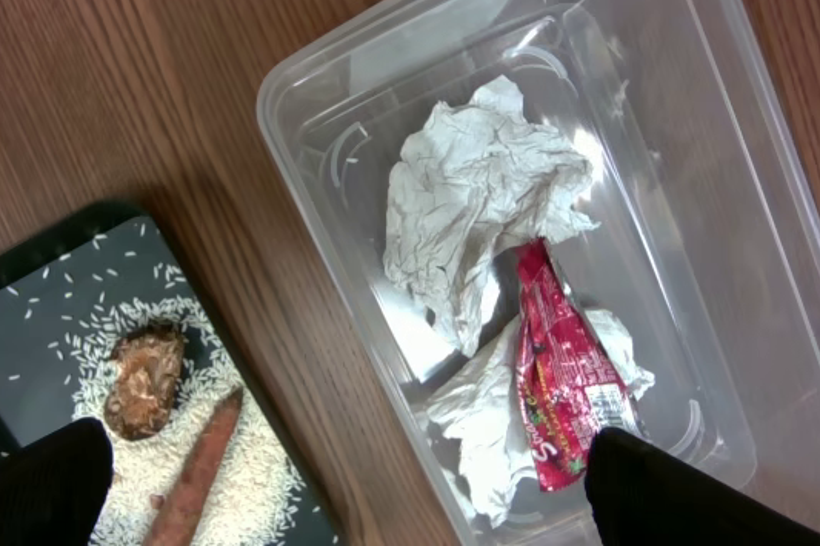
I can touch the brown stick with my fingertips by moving 4.0 inches left, 7.3 inches down and 4.8 inches forward.
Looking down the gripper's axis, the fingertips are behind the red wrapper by 5.7 inches.
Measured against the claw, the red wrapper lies right.
